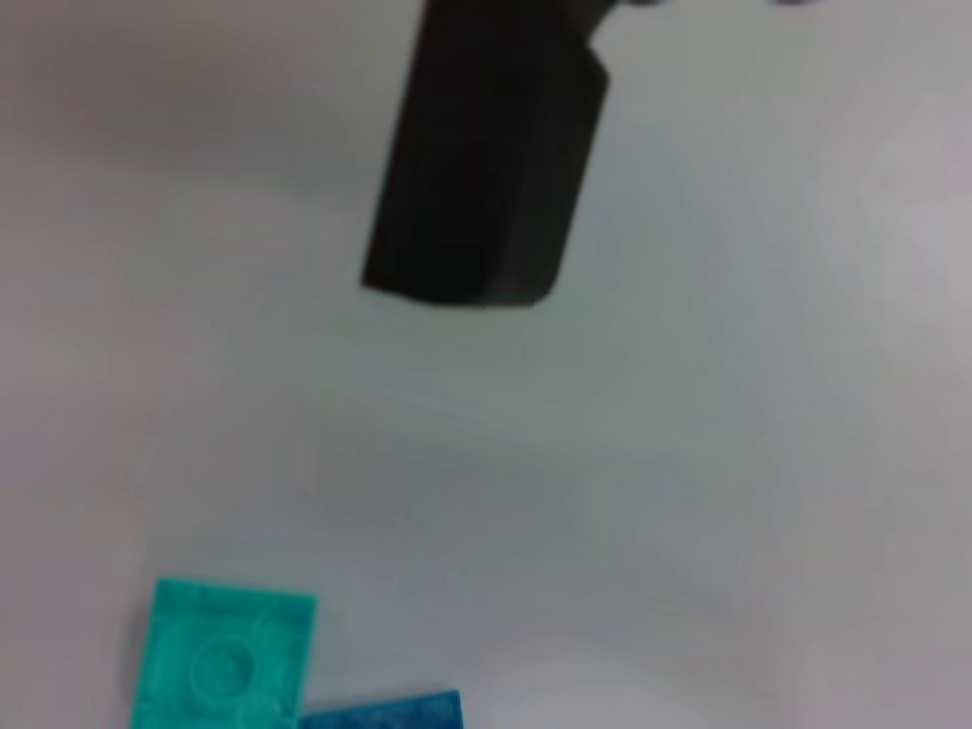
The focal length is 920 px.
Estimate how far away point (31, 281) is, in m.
0.21
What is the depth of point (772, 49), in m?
0.24
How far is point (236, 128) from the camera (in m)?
0.22
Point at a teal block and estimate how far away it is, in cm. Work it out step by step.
Location: (228, 659)
Opposite edges: (142, 652), (305, 671)
Span in pixels = sqrt((305 - 142)^2 + (671 - 652)^2) = 164 px
True span ≈ 3.2 cm
Depth = focal length * true span / span in pixels = 920 * 3.2 / 164 = 18.0 cm
